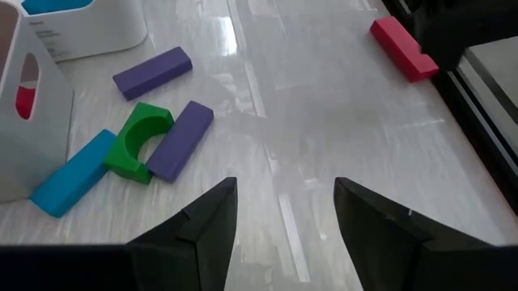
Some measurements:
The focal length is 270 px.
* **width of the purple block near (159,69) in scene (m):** 0.027
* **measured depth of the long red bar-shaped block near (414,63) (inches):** 11.4
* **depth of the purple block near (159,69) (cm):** 26.8
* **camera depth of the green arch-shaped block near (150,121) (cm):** 22.7
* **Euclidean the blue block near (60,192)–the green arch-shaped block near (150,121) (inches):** 3.4
